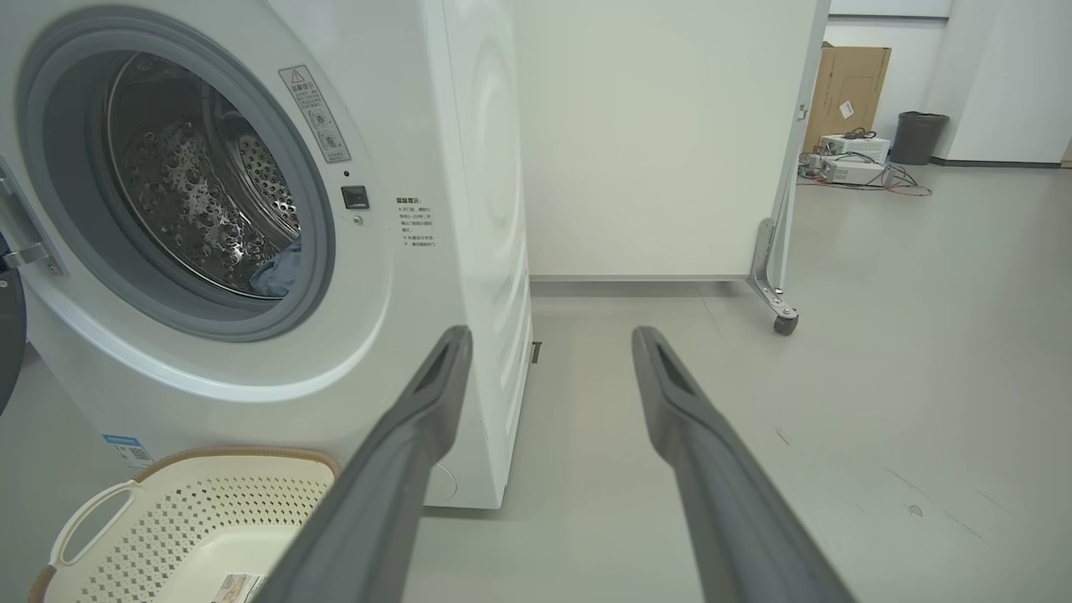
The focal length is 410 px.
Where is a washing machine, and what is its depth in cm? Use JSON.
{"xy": [262, 212], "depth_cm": 65.4}
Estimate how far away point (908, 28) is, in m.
2.101
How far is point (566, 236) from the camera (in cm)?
105.0
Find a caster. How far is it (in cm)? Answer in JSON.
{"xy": [783, 323], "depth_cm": 95.9}
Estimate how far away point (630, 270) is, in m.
1.095
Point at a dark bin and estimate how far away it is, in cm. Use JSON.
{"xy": [921, 126], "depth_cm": 210.5}
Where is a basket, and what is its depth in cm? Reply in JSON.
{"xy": [195, 538], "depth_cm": 55.0}
